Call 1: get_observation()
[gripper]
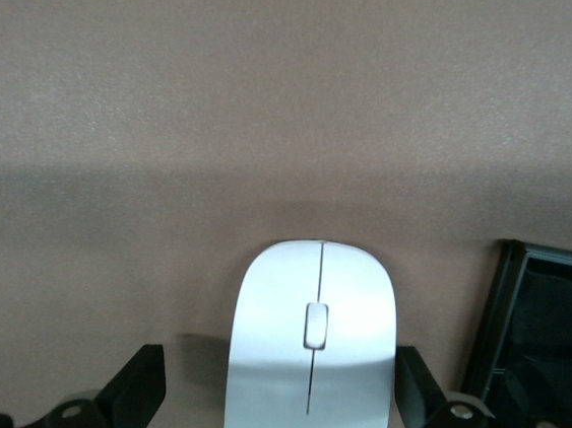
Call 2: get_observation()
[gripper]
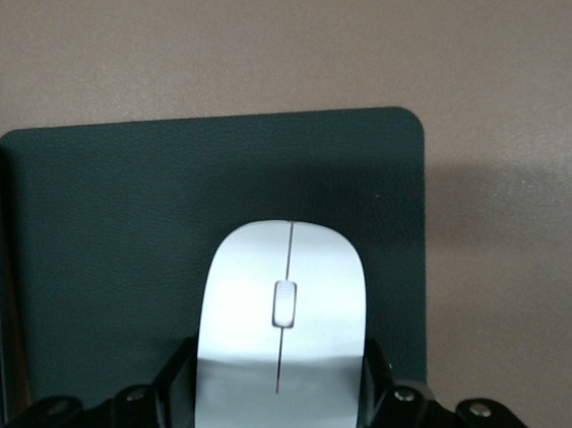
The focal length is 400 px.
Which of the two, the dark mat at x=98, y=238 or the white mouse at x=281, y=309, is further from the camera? the dark mat
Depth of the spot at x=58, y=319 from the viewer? around 15.9 centimetres
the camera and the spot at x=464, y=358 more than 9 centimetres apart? yep
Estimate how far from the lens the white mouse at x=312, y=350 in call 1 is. around 12.7 centimetres
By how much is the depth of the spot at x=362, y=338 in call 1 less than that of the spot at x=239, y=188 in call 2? 2.4 centimetres
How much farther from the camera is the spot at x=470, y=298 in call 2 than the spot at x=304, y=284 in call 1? 2.2 centimetres
